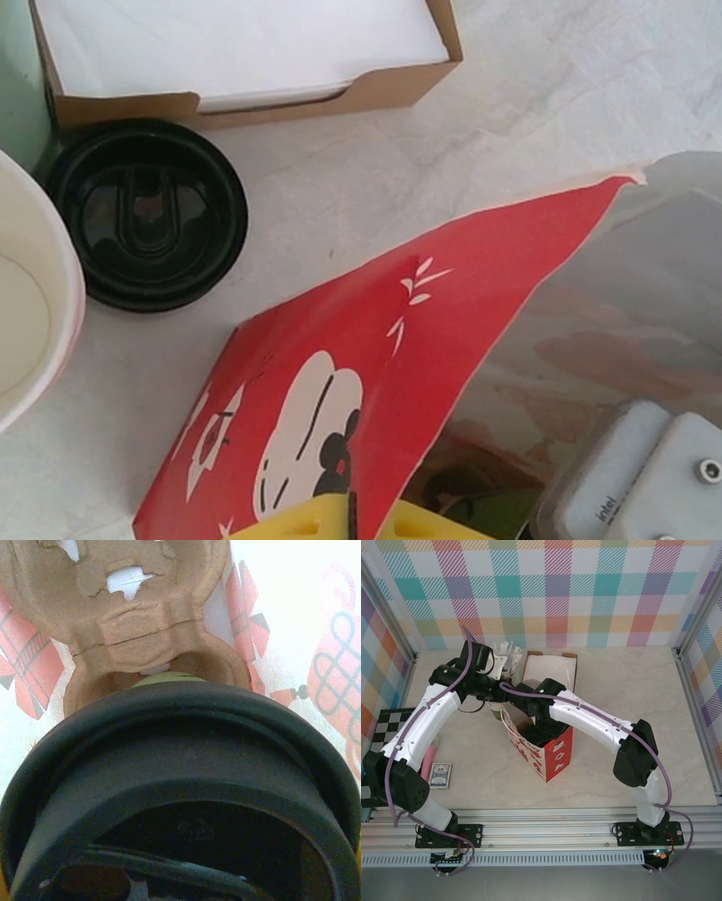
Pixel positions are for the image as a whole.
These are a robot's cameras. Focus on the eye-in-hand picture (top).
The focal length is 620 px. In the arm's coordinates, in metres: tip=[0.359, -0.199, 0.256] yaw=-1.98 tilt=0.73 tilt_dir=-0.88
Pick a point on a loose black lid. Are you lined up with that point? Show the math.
Loose black lid: pixel (147, 212)
Going straight down, the gripper lands at: (280, 497)
Gap right in the image ≈ -0.021 m
Gap up in the image ≈ 0.113 m
Image right, in the arm's axes = (cos(yaw), sin(yaw)) = (cos(-1.98), sin(-1.98)) = (-0.398, -0.917)
Image up, in the arm's axes = (-sin(yaw), cos(yaw)) = (0.917, -0.398)
Move = gap right × image right + gap up × image up = -0.021 × (-0.398, -0.917) + 0.113 × (0.917, -0.398) = (0.112, -0.026) m
Goal = tip + move = (0.359, -0.199) + (0.112, -0.026) = (0.471, -0.225) m
Length of the move = √(0.112² + (-0.026)²) = 0.115 m
Lined up (within 0.02 m)? 0.115 ≥ 0.02, so no
